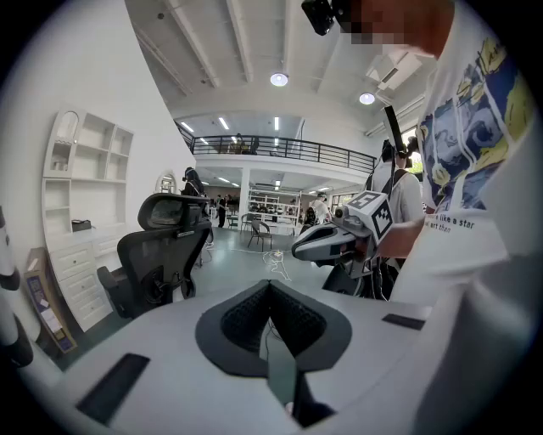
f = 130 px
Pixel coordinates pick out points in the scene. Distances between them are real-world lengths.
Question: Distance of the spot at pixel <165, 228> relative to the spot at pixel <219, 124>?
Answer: 614 cm

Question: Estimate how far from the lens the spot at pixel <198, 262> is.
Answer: 196 cm

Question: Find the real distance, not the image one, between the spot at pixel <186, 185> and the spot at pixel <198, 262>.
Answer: 130 cm

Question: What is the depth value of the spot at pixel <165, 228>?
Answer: 42 cm

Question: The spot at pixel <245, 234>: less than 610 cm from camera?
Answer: Yep

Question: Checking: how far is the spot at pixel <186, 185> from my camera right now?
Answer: 174 cm

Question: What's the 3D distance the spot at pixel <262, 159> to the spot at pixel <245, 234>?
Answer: 274 cm

